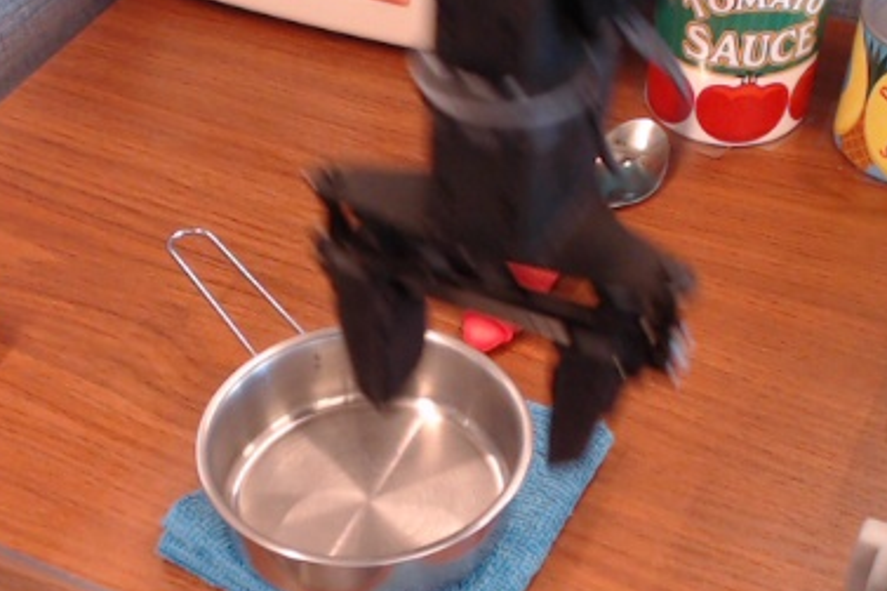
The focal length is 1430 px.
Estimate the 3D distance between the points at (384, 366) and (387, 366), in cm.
0.2
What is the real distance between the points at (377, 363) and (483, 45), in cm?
10.5
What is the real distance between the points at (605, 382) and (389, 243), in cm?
6.8
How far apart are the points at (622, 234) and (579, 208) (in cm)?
1.4
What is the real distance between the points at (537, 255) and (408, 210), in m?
0.035
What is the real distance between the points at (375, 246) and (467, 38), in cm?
7.3
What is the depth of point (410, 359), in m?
0.400
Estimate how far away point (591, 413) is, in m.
0.354
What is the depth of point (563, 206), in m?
0.348
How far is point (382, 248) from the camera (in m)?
0.367
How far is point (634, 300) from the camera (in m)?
0.344
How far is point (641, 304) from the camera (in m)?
0.348
